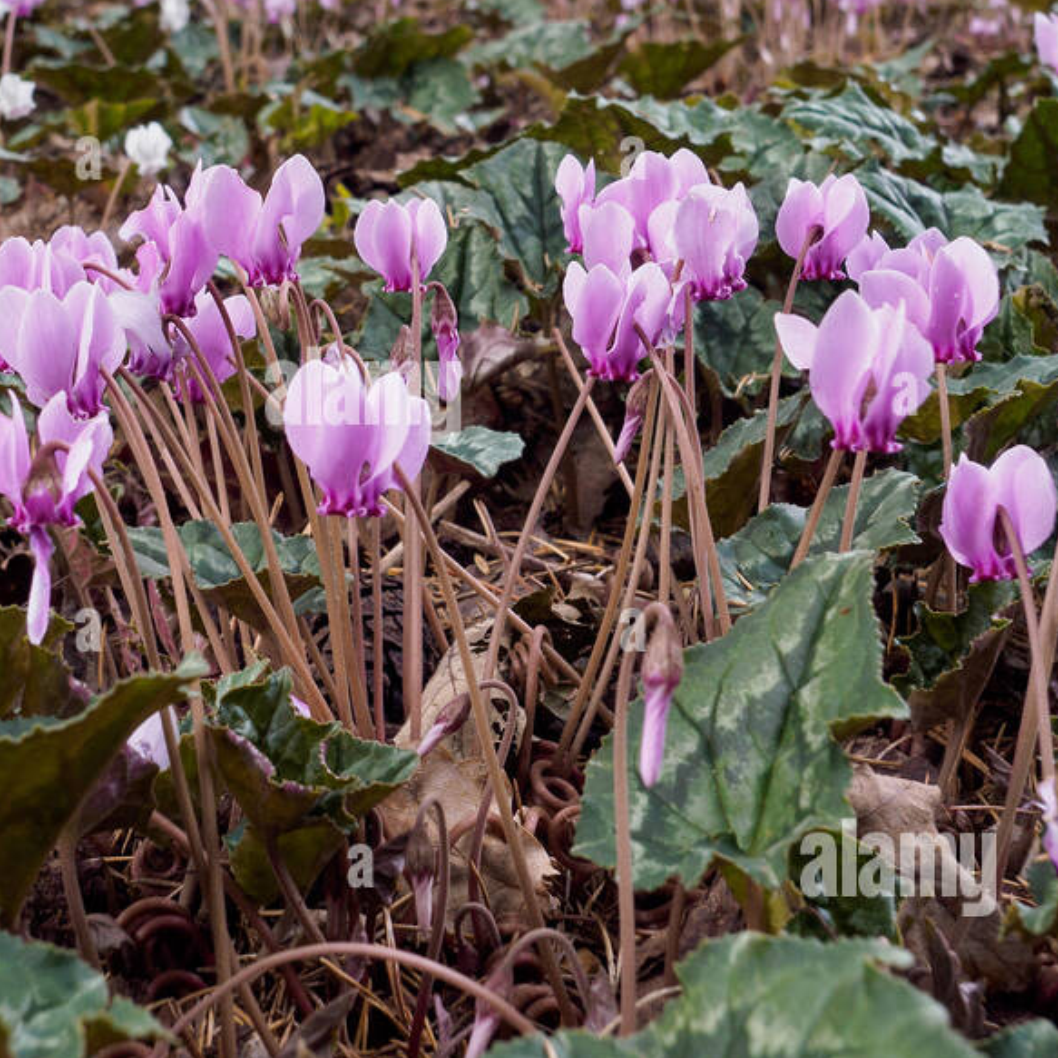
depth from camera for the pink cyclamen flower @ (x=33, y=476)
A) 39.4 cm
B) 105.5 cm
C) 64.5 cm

A)

